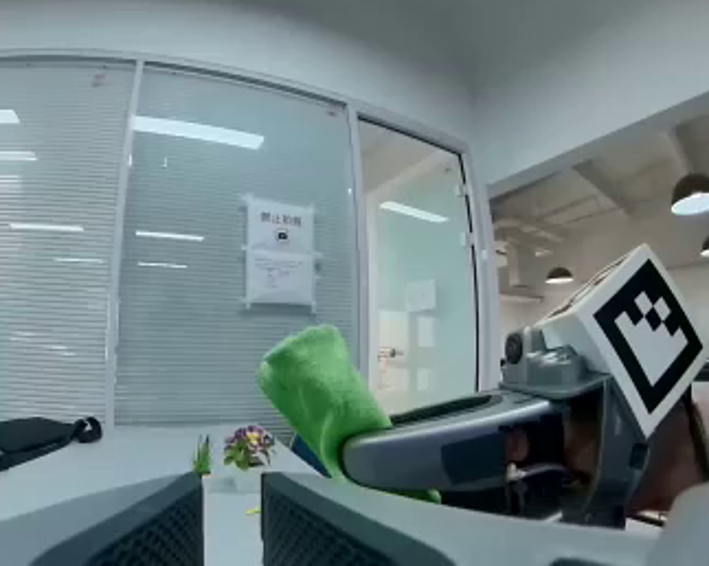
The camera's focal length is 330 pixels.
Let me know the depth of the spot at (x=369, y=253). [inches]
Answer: 66.3 in
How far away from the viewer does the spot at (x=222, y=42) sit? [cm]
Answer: 142.4 cm
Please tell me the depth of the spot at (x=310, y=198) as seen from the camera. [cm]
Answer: 155.0 cm
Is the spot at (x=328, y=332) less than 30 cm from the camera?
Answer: yep
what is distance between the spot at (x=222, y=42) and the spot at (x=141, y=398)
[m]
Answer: 1.753 m
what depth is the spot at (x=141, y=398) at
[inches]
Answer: 39.3 in
